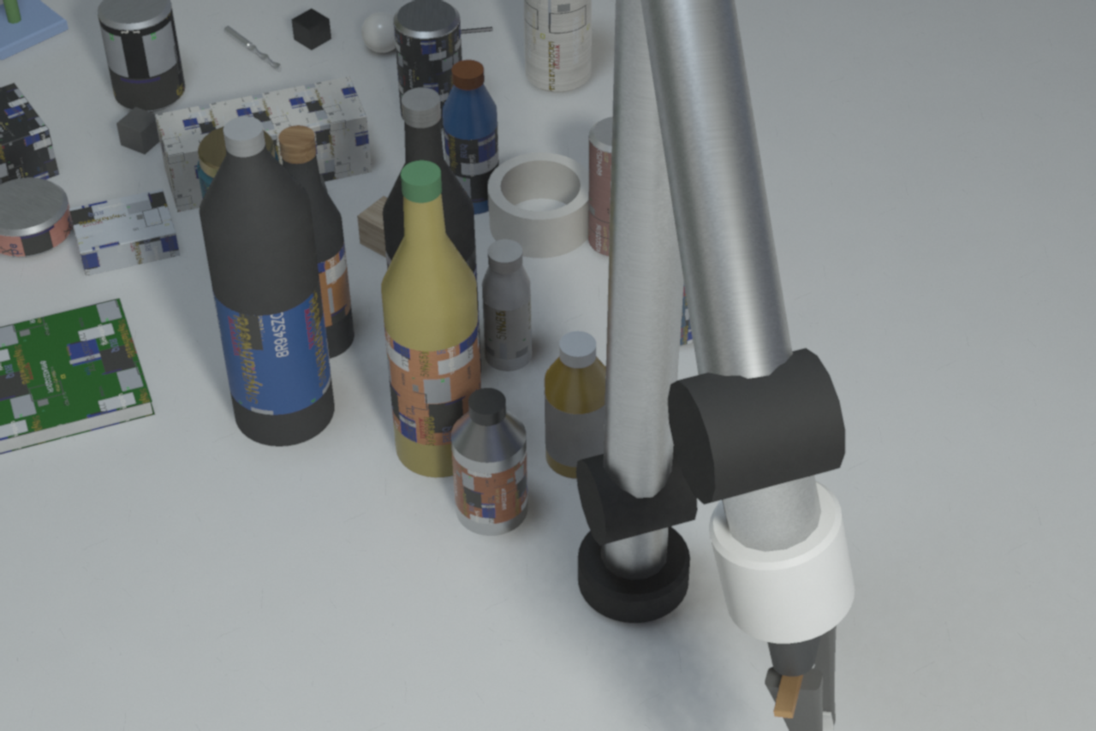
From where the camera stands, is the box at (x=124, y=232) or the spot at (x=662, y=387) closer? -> spot at (x=662, y=387)
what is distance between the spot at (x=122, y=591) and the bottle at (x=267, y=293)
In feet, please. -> 0.9
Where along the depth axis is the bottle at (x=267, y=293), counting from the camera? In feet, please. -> 5.2
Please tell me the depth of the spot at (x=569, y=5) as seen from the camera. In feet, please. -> 6.5
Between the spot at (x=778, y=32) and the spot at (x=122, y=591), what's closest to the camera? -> spot at (x=122, y=591)
